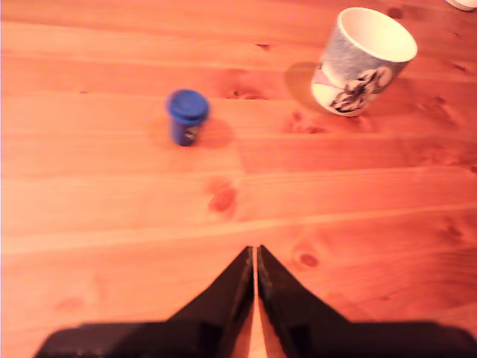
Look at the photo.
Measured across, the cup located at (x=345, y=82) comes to 75 mm.
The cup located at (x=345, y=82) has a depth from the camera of 339 mm.
